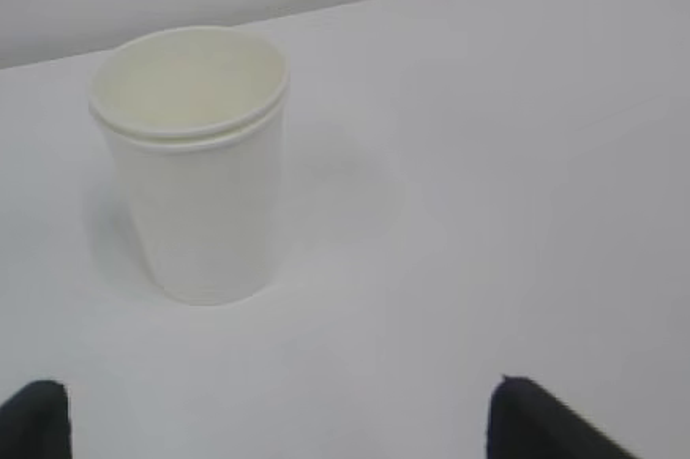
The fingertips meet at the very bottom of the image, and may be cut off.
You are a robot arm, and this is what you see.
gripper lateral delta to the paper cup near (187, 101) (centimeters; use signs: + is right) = -3.3
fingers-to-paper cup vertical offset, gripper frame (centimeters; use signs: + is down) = -1.4
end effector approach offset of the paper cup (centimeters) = 18.9
